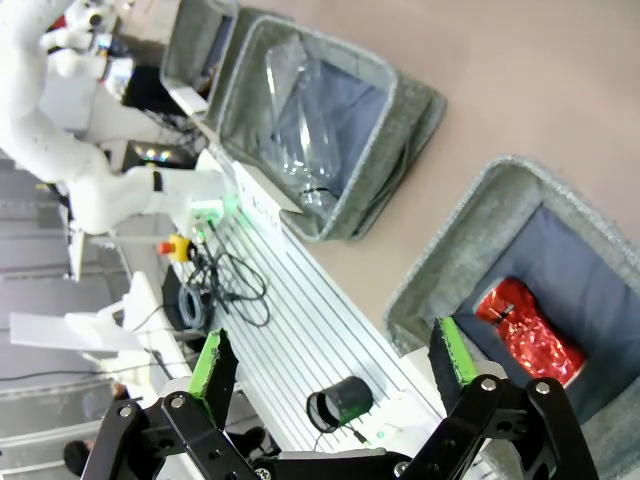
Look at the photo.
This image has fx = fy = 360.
the point at (574,356) depth	26.8 cm.
the point at (337,232) depth	43.9 cm.
the point at (347,208) depth	40.6 cm.
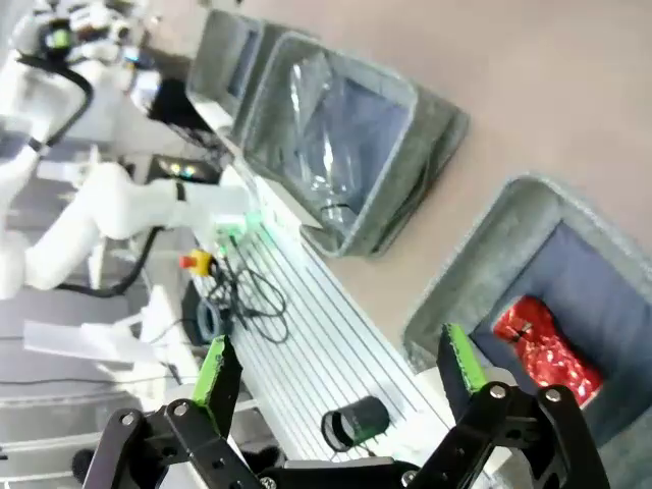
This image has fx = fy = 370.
the point at (377,25) depth	49.3 cm.
the point at (75,369) depth	254.8 cm.
the point at (34,236) depth	347.2 cm.
